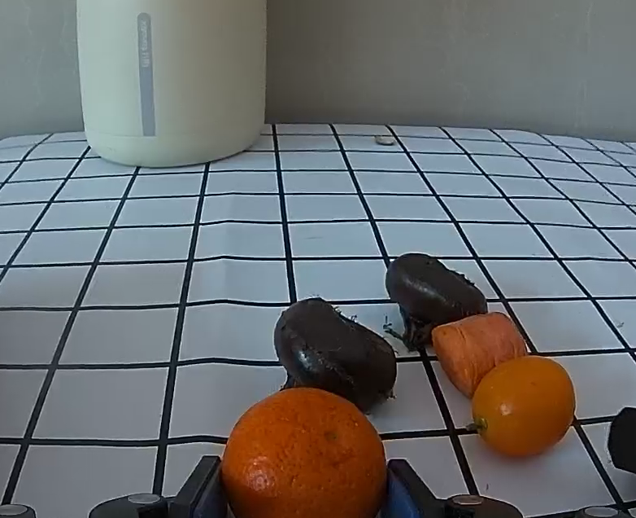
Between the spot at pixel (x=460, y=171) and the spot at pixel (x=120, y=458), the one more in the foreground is the spot at pixel (x=120, y=458).
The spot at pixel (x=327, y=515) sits 0.123 meters from the camera.
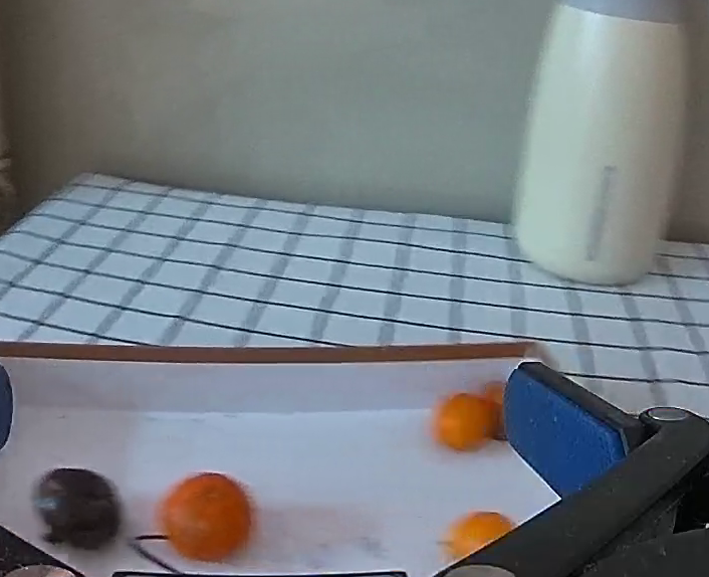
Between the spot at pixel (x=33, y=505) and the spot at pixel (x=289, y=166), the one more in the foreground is the spot at pixel (x=33, y=505).
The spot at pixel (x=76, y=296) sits 0.531 meters from the camera.
